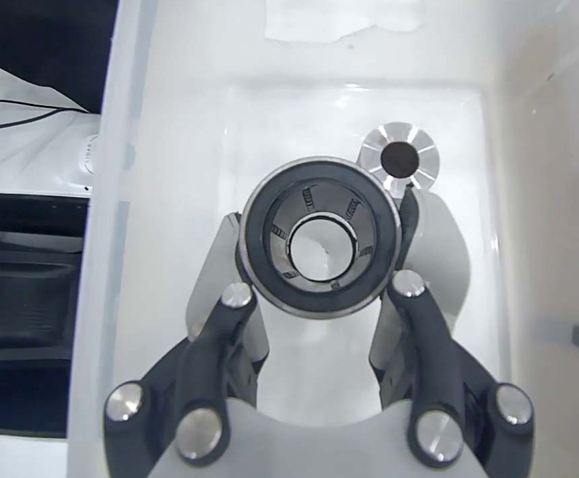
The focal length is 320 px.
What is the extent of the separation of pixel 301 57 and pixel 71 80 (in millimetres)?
421

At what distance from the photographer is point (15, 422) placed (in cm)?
44.7

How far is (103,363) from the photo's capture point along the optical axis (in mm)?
103

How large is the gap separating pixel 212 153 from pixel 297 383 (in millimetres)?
145

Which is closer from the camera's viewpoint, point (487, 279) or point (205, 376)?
point (205, 376)

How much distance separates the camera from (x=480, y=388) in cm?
7.0

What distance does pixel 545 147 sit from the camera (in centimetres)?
14.0

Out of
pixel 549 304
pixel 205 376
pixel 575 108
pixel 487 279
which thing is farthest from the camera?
pixel 487 279

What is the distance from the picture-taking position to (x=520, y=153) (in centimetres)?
16.1

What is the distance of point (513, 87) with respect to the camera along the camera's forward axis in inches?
6.38

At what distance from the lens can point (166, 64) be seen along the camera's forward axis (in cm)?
14.0

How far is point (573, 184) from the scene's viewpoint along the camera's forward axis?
0.401 ft

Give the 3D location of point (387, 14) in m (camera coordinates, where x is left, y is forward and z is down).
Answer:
(-0.046, 0.142, -0.110)

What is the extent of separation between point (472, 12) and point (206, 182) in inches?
6.75

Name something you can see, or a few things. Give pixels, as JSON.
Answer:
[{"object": "clear bin", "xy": [113, 222]}, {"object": "clamped black bearing", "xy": [257, 249]}]

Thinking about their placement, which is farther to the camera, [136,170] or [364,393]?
[364,393]

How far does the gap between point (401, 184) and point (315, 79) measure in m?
0.103

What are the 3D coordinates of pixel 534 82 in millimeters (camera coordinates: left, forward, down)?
(-129, 144, -83)
